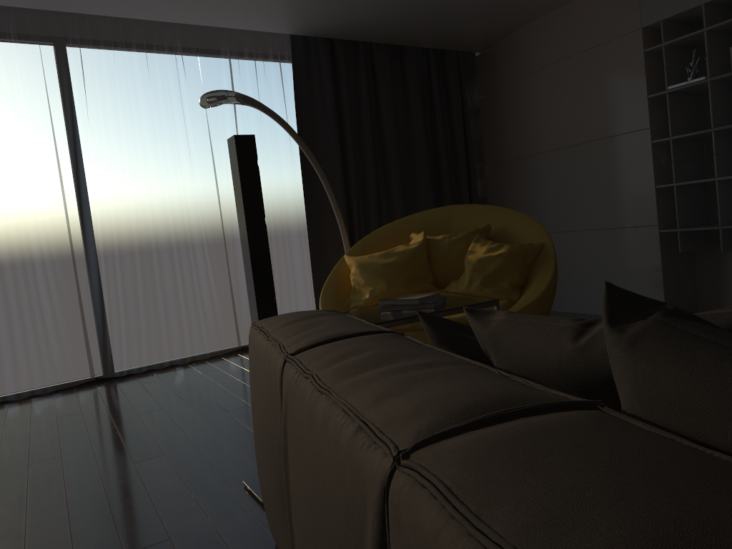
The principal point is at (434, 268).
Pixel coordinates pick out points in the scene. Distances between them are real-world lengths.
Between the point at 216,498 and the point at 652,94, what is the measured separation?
3783 millimetres

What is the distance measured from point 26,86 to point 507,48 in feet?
12.5

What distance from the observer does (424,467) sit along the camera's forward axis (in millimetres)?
614

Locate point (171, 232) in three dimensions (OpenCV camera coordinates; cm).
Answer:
(-205, -28, 487)

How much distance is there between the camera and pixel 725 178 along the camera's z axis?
13.3 ft

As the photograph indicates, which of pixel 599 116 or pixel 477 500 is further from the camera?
pixel 599 116

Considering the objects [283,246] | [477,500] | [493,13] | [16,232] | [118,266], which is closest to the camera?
[477,500]

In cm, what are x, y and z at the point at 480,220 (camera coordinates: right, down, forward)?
(31, -33, 429)

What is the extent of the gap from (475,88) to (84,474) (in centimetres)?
493

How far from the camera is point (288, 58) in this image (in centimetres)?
550

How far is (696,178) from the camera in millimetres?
4495

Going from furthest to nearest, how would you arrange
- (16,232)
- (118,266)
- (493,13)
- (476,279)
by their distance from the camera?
(493,13), (118,266), (16,232), (476,279)

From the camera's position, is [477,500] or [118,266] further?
[118,266]

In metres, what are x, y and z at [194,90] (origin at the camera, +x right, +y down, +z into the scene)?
(-1.92, -1.42, 5.02)

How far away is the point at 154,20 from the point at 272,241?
189 centimetres

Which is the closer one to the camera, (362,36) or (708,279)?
(708,279)

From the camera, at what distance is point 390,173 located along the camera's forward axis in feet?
18.8

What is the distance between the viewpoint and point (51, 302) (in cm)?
437

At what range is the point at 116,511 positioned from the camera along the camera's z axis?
2.23 meters

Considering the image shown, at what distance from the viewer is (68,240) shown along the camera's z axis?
447 cm

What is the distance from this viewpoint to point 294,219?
5.52 m

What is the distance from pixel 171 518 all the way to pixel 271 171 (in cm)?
373

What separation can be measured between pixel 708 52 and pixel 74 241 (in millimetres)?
4514
